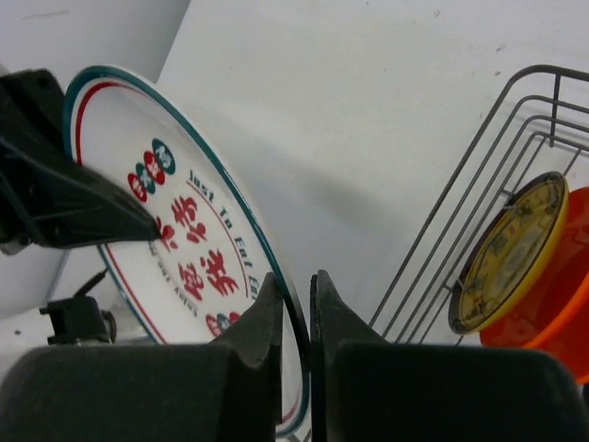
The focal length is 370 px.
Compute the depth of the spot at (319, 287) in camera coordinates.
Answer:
Around 12.3 centimetres
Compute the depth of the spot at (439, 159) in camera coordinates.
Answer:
Around 40.7 centimetres
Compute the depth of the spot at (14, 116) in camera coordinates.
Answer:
Around 21.0 centimetres
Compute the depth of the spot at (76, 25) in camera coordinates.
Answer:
Around 65.6 centimetres
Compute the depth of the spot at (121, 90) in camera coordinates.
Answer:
Around 17.2 centimetres
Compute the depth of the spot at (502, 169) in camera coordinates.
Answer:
Around 37.2 centimetres
